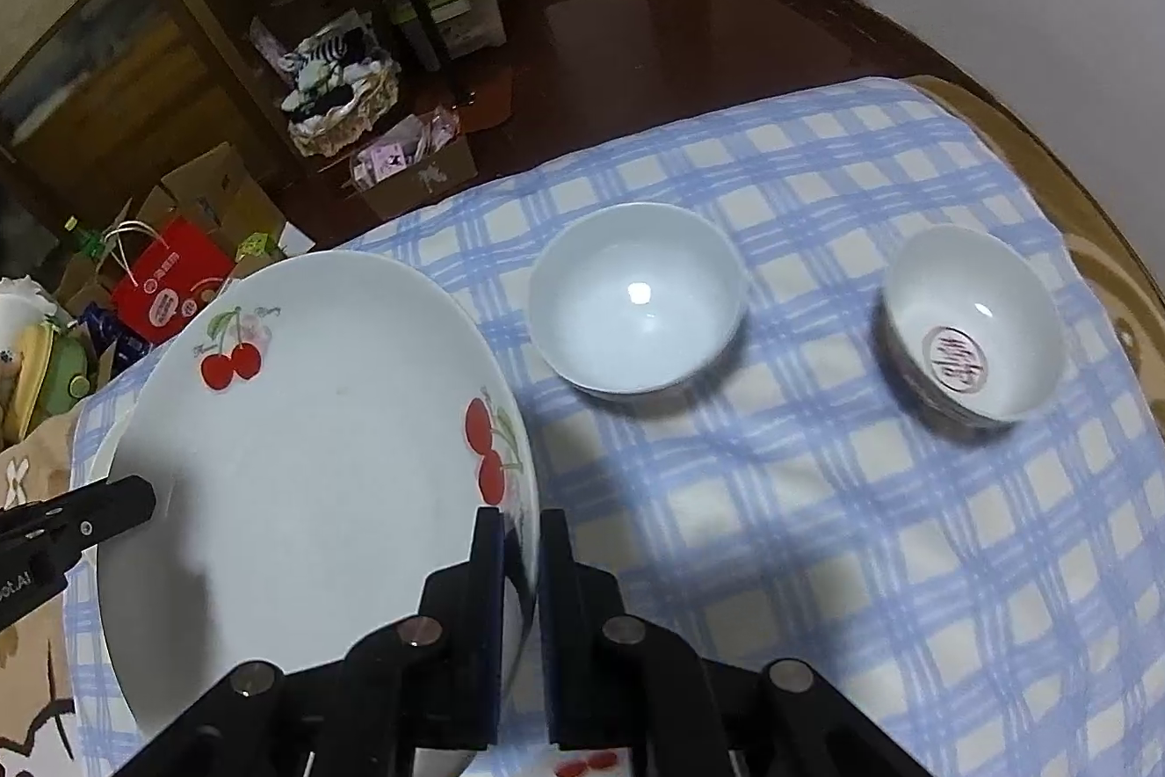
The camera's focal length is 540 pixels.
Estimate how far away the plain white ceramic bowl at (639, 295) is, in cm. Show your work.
Actual span ≈ 10.4 cm
Edge pixels: (637, 203), (637, 393)
Apparent span = 393 − 203 = 190 px
Depth = focal length × actual span / apparent span = 540 × 10.4 / 190 = 29.6 cm
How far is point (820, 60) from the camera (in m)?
1.07
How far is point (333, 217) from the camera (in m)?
1.15
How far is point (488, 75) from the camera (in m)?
1.24
